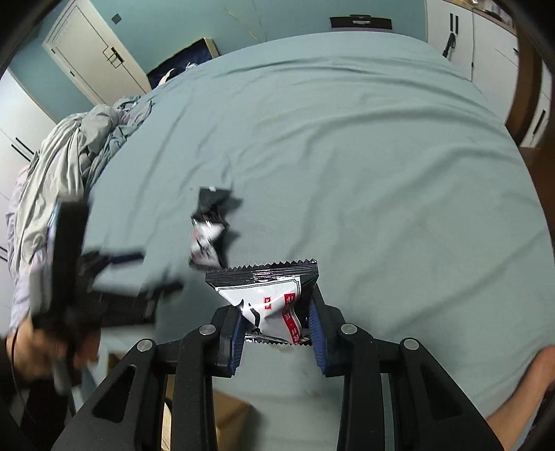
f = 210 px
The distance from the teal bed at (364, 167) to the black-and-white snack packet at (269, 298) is 18.2 cm.
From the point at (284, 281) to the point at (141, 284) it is 25.5 cm.
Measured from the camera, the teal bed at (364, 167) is 21.2 cm away.
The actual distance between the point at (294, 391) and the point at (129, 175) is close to 54.0 cm.
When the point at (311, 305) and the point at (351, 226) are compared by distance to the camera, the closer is the point at (311, 305).
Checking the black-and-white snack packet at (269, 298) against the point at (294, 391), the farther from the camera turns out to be the point at (294, 391).
